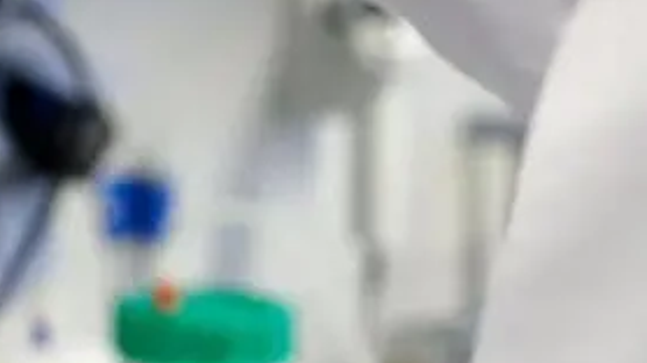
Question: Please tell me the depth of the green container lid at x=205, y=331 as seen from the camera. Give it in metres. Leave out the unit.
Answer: 1.86

